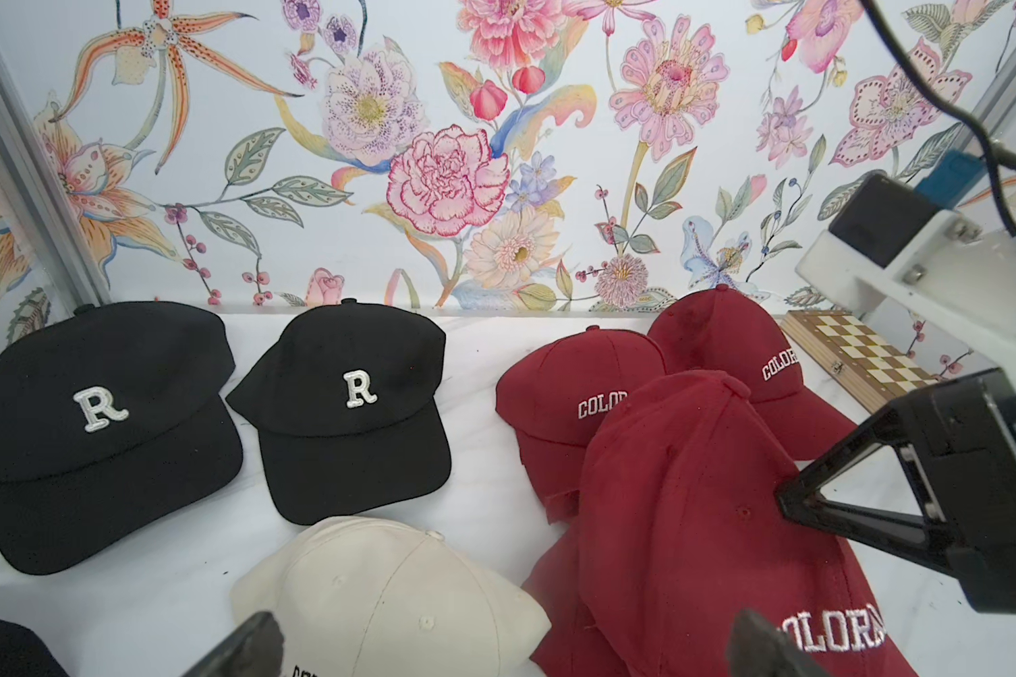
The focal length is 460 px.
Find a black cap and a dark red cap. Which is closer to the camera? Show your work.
Black cap: pixel (106, 437), depth ≈ 36.8 cm
Dark red cap: pixel (556, 395), depth ≈ 45.7 cm
Comparison: 36.8 < 45.7
Closer: black cap
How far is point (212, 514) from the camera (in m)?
0.380
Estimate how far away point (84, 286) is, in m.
0.543
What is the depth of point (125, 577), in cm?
33.6
